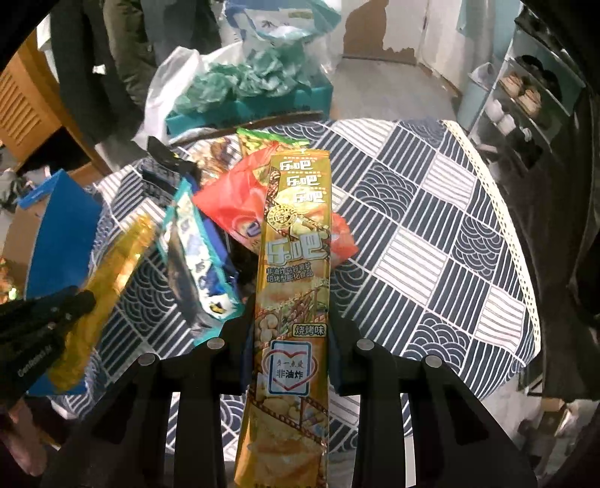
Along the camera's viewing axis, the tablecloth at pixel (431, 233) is 250 millimeters out.
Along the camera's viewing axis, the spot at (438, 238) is 246 millimeters out.
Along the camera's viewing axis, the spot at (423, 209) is 263 millimeters out.
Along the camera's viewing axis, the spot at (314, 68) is 342 millimeters out.
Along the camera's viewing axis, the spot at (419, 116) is 878 millimeters out.
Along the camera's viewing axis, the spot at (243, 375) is 70 millimeters out.
